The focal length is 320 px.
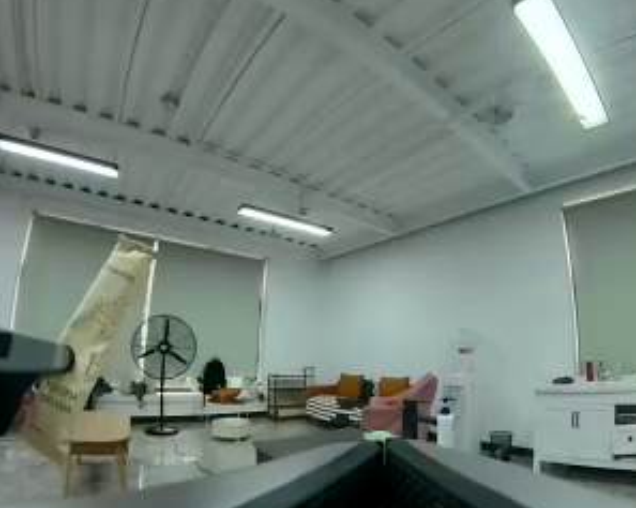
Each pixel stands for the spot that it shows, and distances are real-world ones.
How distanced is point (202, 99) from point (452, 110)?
182.3 cm

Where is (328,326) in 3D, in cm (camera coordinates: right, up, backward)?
(15.9, -121.7, -536.2)

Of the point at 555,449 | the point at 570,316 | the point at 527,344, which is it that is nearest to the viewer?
the point at 555,449

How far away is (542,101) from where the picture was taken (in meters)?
1.931

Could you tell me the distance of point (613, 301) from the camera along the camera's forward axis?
2092 mm

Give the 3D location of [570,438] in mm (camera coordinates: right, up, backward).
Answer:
(1834, -1370, -1708)

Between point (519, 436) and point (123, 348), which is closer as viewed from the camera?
point (519, 436)

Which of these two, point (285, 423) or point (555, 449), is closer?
point (555, 449)

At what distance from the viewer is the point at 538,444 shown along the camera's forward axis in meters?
1.898

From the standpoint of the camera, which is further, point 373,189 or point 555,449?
point 373,189

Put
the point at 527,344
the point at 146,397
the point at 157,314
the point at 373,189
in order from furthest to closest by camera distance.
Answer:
1. the point at 157,314
2. the point at 146,397
3. the point at 373,189
4. the point at 527,344

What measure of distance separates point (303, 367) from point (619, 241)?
4662 mm

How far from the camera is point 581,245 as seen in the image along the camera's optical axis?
2.454 meters

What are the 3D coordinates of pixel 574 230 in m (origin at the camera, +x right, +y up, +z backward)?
(2.459, 0.285, -2.533)

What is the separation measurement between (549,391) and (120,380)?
193.36 inches

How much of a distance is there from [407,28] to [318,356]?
15.704 ft

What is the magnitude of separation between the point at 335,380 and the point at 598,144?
4.672 metres

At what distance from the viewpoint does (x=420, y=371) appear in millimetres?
3635

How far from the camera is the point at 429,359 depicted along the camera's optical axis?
11.750 ft

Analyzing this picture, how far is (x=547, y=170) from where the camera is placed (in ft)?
8.599

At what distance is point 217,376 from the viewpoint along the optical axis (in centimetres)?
444.3

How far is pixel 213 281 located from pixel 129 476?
307.0 cm

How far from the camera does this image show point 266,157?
10.151ft
